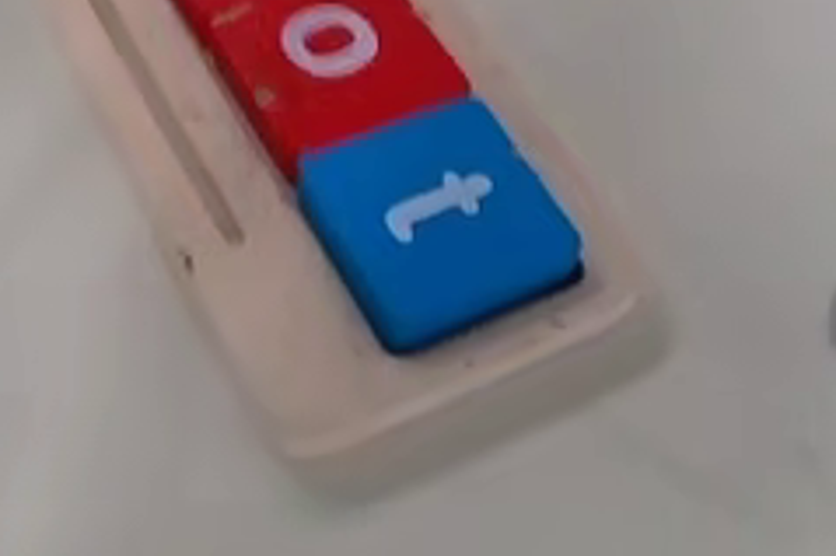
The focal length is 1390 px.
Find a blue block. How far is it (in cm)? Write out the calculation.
Position in the image: (442, 232)
Edges: (336, 265), (534, 175)
Apparent size = √((534 − 336)² + (265 − 175)²) = 217 px
Physical size ≈ 3.1 cm
Depth = focal length × physical size / apparent size = 1390 × 3.1 / 217 = 19.9 cm
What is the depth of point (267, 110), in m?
0.20
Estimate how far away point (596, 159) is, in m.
0.21
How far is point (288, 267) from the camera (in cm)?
19.8
